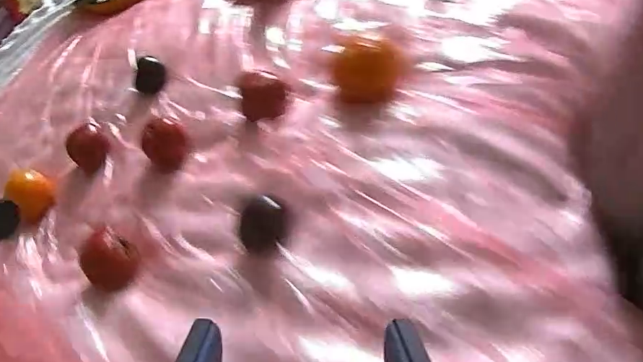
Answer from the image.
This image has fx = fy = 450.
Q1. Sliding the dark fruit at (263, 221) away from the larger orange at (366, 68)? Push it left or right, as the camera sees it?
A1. left

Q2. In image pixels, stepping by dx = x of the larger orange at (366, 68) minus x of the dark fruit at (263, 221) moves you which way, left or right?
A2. right

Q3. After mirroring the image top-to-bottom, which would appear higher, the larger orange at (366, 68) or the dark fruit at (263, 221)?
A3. the dark fruit

